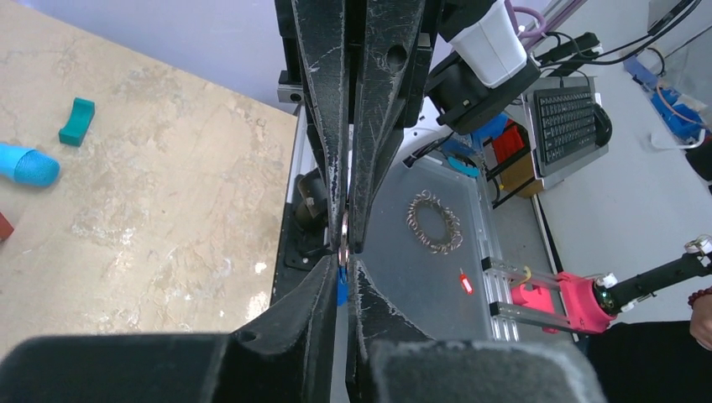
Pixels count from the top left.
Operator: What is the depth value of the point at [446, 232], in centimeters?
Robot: Approximately 88.3 cm.
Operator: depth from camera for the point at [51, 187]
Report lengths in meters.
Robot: 0.507 m.
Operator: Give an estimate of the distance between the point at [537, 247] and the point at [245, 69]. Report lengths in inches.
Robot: About 98.4 in apart.
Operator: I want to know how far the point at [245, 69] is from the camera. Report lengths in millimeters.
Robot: The camera is 752 mm from the point at [245, 69].
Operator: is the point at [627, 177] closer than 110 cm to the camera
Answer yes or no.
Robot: No.
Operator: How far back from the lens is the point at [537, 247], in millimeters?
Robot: The depth is 2634 mm.
